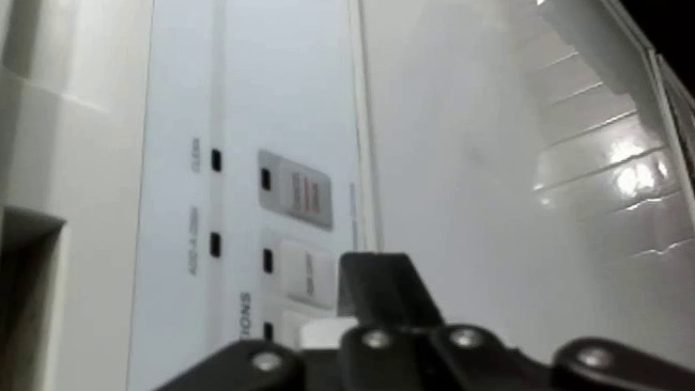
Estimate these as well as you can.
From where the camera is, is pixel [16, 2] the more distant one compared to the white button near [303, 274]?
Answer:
no
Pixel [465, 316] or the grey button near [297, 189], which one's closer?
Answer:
grey button near [297, 189]
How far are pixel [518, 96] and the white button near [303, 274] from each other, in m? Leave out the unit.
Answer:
0.239
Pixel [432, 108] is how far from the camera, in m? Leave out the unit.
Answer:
0.305
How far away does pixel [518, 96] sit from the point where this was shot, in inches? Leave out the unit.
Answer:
15.8
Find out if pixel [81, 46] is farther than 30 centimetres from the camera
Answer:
no
